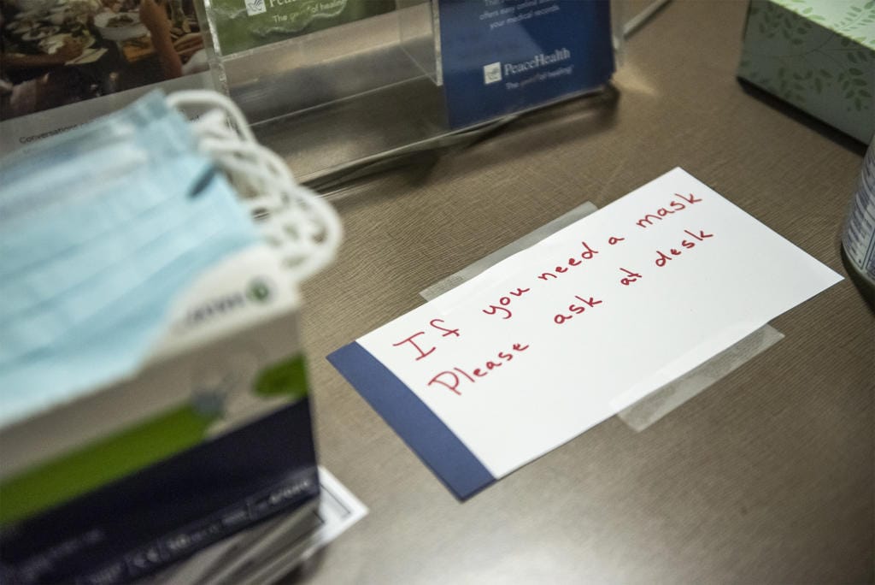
> How wide should I open the fingers to get around the blue border on card?
0.018 m
> What's the distance between the blue border on card at (413,421) and the white sign with red handwriting at (577,329)?
0.092 m
> Please tell me how long the white sign with red handwriting is.
0.204 m
> At what distance from the camera does the blue border on card appear?
0.631 m
